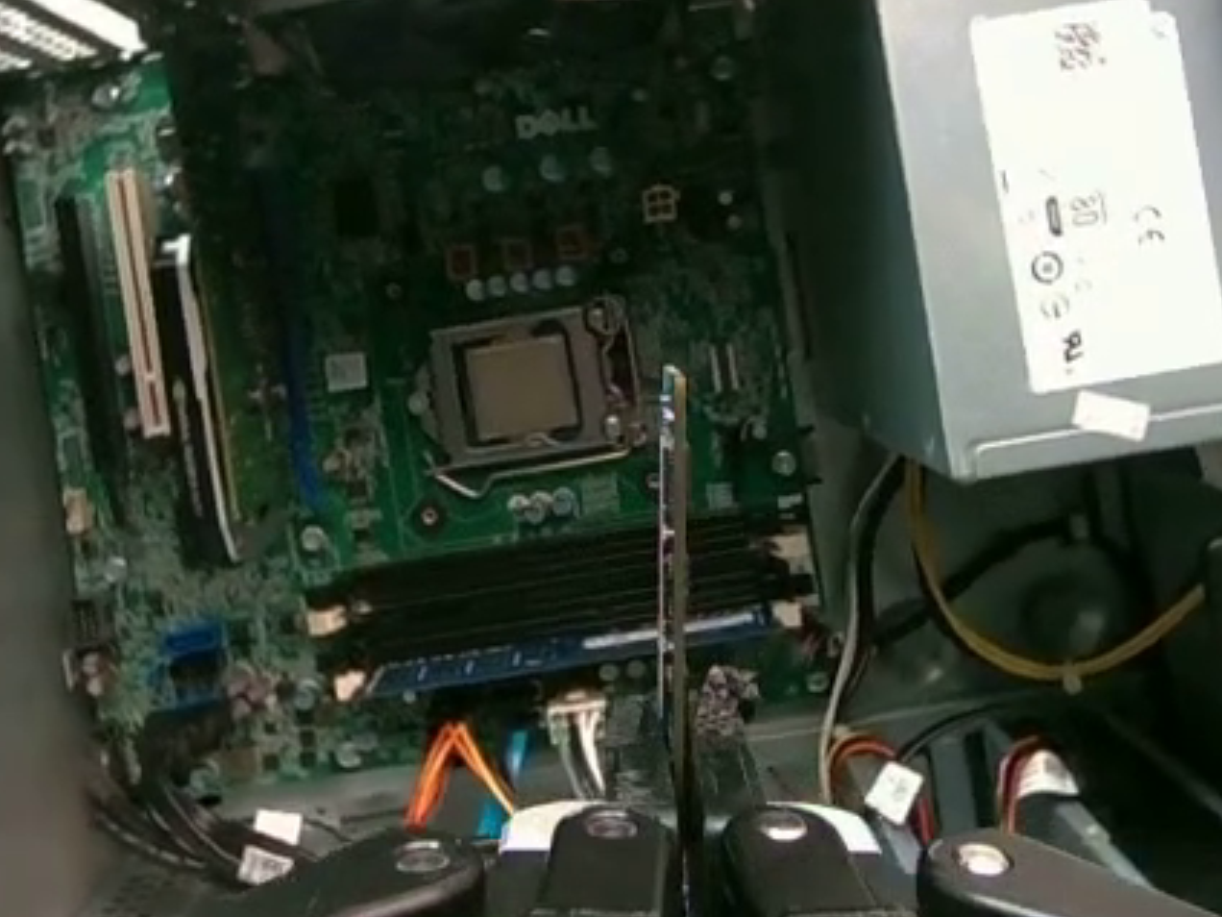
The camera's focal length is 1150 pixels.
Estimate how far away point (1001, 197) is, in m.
0.236
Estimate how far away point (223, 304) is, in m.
0.319
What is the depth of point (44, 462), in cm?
37.2
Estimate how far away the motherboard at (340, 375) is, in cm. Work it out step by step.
Real size ≈ 24.4 cm
Opposite edges: (50, 410), (786, 322)
Apparent size = √((786 − 50)² + (410 − 322)²) = 741 px
Distance from the camera = focal length × real size ÷ apparent size = 1150 × 24.4 ÷ 741 = 37.9 cm
